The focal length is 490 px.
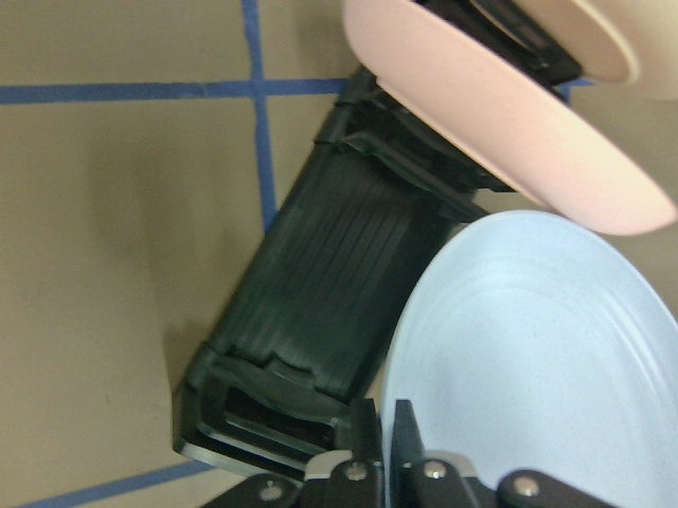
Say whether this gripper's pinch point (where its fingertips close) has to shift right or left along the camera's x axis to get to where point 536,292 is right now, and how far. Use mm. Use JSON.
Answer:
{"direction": "right", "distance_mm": 70}

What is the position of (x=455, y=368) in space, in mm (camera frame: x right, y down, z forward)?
(43, 43, 185)

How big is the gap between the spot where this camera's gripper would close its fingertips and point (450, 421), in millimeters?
34

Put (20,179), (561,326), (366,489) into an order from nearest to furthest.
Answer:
(366,489) → (561,326) → (20,179)

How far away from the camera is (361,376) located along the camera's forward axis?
0.353 metres

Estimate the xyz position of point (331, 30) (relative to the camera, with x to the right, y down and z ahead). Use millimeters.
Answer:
(-8, -168, 364)

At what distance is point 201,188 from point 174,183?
0.018 m

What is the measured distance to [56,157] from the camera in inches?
12.19

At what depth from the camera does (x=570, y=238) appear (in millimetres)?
202

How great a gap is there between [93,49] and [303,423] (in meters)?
0.279

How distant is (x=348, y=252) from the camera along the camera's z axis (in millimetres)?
341

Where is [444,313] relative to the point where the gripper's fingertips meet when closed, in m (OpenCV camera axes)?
(0.026, -0.036, 0.024)

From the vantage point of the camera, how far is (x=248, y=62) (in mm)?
346

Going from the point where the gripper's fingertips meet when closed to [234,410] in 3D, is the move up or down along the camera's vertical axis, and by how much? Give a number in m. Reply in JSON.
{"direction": "down", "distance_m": 0.040}

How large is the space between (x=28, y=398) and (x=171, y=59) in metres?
0.240

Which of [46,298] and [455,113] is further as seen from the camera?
[46,298]

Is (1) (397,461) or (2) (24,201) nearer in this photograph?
(1) (397,461)

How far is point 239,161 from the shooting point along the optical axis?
34.8 cm

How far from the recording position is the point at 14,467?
31.3 centimetres

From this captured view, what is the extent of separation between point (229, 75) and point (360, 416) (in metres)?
0.275

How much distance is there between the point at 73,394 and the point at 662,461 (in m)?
0.336

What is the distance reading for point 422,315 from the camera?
0.173m

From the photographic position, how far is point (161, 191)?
33.2 centimetres

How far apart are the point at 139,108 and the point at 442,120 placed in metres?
0.208

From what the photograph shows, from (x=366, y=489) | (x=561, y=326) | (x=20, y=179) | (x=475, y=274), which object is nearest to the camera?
(x=366, y=489)

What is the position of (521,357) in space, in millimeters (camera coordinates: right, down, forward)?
(74, 42, 202)

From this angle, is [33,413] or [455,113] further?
[33,413]
